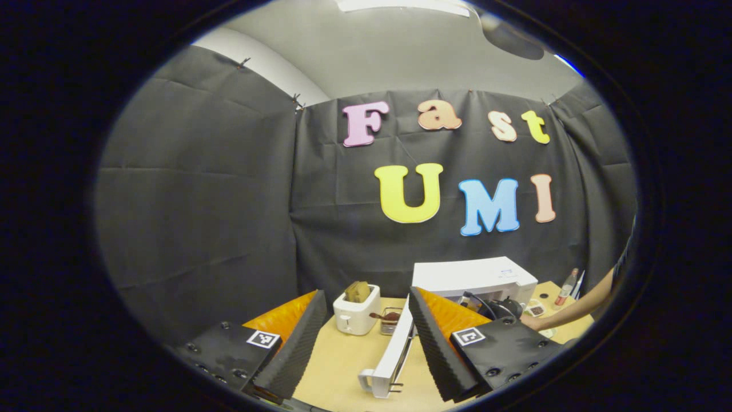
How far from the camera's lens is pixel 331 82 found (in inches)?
78.99

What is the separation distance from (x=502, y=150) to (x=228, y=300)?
1.596 meters

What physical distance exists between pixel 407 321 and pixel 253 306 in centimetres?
70.9

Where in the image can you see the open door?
(392,352)

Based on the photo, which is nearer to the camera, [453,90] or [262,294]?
[262,294]

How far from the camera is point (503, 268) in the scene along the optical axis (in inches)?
19.34

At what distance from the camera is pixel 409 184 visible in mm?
911

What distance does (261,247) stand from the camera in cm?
75.7

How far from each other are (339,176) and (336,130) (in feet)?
1.161

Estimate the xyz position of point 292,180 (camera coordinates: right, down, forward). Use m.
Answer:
(-0.449, -0.196, 1.047)

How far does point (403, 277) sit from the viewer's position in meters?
0.871

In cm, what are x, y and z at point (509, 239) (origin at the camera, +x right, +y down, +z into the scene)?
(77.9, 18.9, 75.0)

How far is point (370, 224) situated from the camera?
92.2cm

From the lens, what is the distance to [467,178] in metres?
0.835

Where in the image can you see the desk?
[337,367]

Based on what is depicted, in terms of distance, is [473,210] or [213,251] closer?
[213,251]

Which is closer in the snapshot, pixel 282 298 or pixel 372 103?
pixel 282 298

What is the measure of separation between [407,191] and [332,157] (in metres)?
0.483

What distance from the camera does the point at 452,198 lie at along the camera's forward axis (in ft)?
2.772
